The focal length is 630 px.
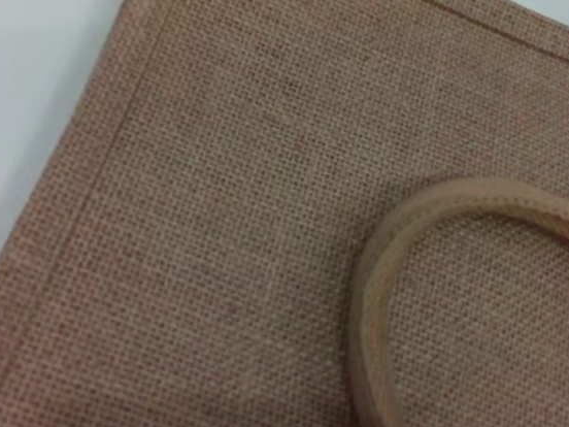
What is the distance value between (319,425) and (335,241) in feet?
0.207

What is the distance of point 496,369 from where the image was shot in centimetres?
22.5

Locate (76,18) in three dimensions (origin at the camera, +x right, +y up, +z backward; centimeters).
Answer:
(-8.0, 7.6, -24.3)

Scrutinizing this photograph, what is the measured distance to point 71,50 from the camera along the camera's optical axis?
23.6 centimetres

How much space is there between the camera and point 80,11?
24.5 cm

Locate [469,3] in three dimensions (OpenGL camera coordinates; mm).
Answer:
(82, 94, -287)

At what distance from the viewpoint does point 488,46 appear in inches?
11.13

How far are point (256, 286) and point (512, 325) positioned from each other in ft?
0.320

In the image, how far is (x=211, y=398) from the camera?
0.629 feet

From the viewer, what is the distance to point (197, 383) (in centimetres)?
19.2

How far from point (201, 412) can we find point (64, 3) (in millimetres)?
164

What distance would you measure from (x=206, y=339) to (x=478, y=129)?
0.472 ft

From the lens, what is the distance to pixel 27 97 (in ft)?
0.729

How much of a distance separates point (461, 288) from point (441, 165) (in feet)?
0.163

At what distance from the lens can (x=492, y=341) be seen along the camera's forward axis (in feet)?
0.752

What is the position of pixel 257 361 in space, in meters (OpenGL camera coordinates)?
(-0.009, -0.047, -0.200)

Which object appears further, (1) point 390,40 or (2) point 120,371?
(1) point 390,40

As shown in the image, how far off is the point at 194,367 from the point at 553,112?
190mm

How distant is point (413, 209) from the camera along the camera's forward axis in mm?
231

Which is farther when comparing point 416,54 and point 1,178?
point 416,54
